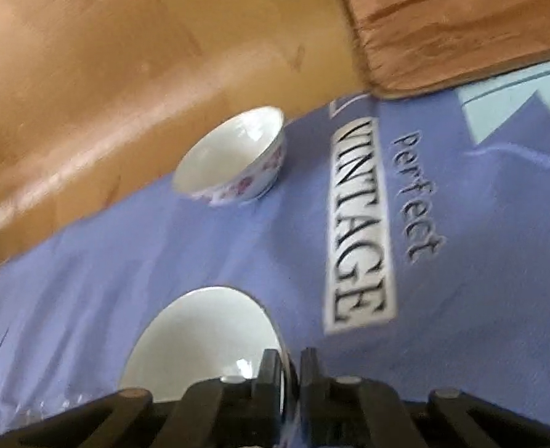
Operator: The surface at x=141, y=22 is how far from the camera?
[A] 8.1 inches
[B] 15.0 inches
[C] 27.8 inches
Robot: [B] 15.0 inches
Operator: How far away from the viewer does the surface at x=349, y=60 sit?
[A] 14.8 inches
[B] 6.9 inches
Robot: [A] 14.8 inches
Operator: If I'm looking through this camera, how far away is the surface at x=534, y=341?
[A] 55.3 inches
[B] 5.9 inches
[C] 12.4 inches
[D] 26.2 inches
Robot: [B] 5.9 inches
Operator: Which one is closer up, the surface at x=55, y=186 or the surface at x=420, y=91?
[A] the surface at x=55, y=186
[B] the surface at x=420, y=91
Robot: [B] the surface at x=420, y=91
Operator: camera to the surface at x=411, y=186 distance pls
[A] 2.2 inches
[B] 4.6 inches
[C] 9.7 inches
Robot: [C] 9.7 inches
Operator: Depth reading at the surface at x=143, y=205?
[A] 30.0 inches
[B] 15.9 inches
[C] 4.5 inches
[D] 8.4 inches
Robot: [B] 15.9 inches
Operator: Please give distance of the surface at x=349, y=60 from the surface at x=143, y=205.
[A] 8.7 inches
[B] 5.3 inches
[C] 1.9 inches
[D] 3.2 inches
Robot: [A] 8.7 inches
